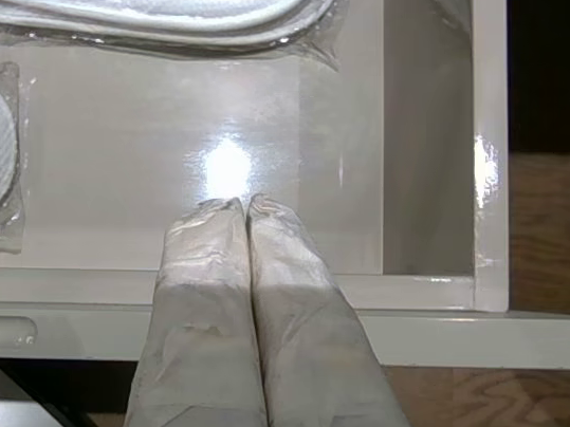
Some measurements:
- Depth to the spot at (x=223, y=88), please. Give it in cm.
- The camera is 45 cm from the spot at (x=223, y=88).
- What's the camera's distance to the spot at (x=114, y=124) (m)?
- Close to 0.44 m.
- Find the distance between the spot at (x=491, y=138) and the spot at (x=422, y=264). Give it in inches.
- ~3 in
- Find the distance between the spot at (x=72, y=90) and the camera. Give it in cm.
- Close to 44 cm.
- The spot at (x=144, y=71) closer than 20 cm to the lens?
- No
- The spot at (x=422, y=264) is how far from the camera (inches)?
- Its depth is about 15 in.
